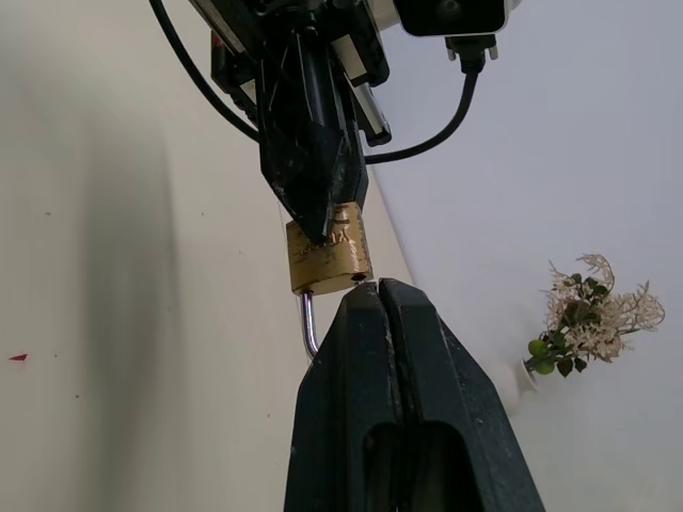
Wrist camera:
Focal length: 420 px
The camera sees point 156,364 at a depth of 0.219 m.
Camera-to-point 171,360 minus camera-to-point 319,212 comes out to 0.109 m.
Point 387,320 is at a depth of 0.075 m.
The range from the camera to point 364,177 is 0.139 m.
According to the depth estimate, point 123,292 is 0.221 m from the camera.
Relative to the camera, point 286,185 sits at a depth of 0.125 m.
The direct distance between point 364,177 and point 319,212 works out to 0.027 m.
